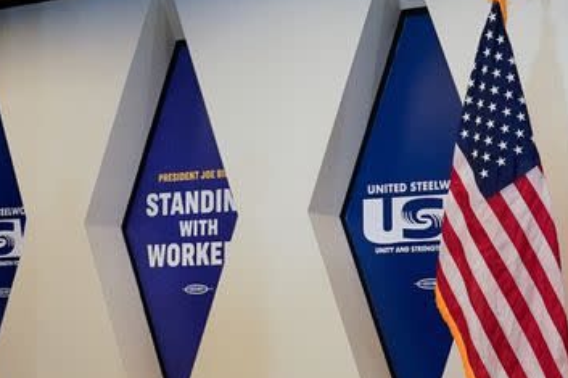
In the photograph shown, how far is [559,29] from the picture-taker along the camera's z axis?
6.06 metres

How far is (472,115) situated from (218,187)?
1923 millimetres

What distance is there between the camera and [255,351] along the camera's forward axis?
6.72 meters

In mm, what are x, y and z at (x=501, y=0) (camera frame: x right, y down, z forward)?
(950, -823, 5750)

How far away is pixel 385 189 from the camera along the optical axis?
6676 mm

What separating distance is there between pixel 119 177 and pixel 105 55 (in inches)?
27.2

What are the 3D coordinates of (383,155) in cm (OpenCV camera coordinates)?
(51, -17, 671)

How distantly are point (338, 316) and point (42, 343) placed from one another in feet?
6.28

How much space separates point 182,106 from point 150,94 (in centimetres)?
20

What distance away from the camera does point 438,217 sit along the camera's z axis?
650 centimetres

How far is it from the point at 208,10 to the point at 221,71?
13.7 inches

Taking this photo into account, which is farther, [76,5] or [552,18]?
[76,5]

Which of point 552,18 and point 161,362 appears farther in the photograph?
point 161,362

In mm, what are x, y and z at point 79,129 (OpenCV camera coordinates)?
(-1155, -337, 7457)

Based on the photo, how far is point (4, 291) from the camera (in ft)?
25.6

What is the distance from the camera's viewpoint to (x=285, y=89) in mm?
6763

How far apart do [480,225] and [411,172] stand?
107 cm

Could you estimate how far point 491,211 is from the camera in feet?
18.3

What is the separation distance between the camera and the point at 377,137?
675cm

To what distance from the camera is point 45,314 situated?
7468 mm
